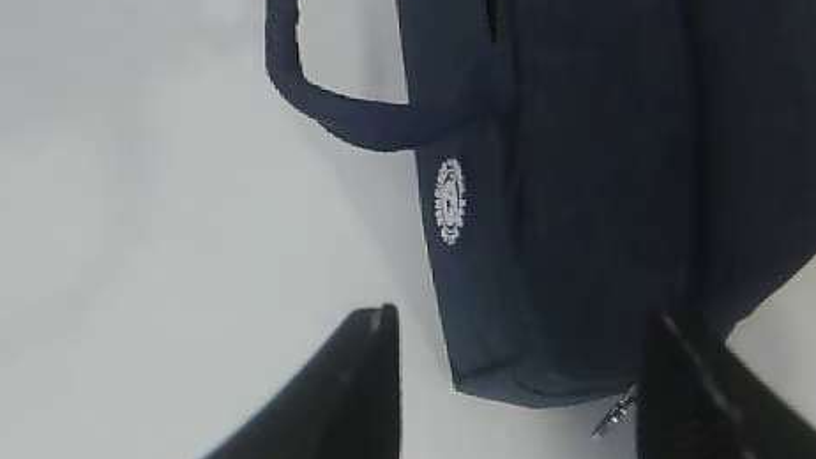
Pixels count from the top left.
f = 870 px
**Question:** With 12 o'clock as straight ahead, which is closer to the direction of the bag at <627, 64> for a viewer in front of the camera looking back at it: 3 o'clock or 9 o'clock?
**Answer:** 9 o'clock

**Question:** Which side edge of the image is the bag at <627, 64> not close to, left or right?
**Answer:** left

